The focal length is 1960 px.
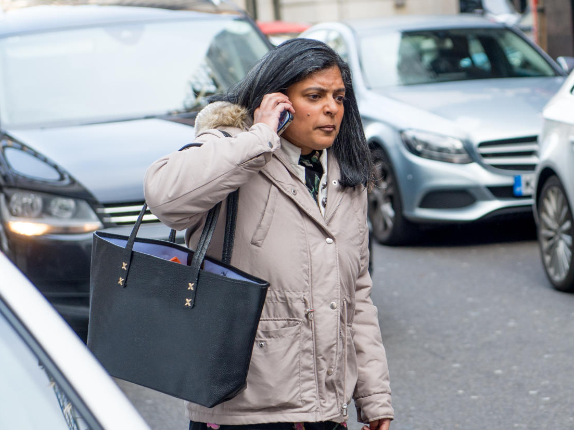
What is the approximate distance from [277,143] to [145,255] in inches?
16.4

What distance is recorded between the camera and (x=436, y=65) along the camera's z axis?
1754 centimetres

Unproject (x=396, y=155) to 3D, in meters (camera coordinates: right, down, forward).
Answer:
(0.86, -0.47, 15.42)

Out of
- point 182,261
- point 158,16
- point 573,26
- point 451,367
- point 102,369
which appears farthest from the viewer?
point 573,26

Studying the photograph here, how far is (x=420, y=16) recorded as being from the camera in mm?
19293

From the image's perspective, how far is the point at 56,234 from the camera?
974 cm

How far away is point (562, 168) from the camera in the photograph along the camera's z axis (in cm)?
1192

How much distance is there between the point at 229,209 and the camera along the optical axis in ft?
15.7

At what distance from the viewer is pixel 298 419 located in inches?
187

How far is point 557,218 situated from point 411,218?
333 centimetres

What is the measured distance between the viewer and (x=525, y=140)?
587 inches

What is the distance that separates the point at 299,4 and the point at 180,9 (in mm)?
43364

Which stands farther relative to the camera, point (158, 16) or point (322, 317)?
point (158, 16)

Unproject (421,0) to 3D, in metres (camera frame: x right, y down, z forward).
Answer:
(3.90, -6.20, 56.68)

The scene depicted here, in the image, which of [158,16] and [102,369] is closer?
[102,369]

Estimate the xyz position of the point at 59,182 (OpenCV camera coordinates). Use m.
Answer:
(-1.14, -0.16, 9.85)

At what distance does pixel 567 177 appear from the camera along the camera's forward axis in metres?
11.8

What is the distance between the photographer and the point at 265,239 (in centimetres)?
480

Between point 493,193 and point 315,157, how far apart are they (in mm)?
9895

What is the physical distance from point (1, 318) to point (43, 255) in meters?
6.39

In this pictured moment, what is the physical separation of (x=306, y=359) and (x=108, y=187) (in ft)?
16.8

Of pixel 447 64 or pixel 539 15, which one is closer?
pixel 447 64

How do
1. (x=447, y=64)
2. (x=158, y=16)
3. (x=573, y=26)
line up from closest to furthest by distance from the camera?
(x=158, y=16), (x=447, y=64), (x=573, y=26)
